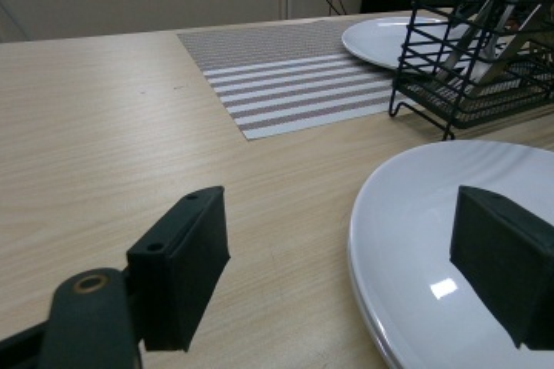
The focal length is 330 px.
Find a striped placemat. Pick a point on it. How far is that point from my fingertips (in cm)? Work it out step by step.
Where the fingertips would meet: pixel (341, 207), depth ~ 11.4 cm
Striped placemat: pixel (293, 85), depth ~ 34.4 cm
Forward = object depth - fingertip depth = 34.4 - 11.4 = 23.0 cm
Right of the fingertips ~ -3.0 cm
Down from the fingertips ~ -11.0 cm
Distance = sqrt(forward**2 + right**2 + down**2) = sqrt(23.0**2 + (-3.0)**2 + (-11.0)**2) = 25.7 cm
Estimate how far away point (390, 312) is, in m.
0.141
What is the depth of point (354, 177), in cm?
23.2
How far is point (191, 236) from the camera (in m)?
0.073
